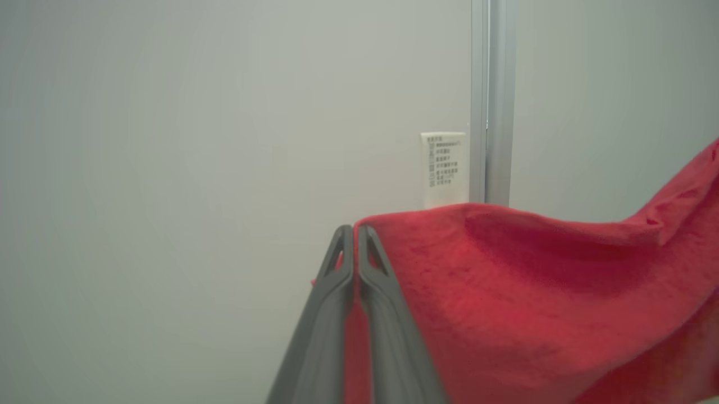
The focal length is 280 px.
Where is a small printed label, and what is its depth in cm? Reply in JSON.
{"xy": [444, 169], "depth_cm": 43.1}
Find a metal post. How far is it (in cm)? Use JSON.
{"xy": [492, 100], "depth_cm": 43.2}
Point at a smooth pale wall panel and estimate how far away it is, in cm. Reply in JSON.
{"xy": [169, 169], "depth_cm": 37.5}
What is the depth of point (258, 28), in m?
0.364
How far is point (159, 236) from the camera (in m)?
0.386
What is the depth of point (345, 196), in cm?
41.6
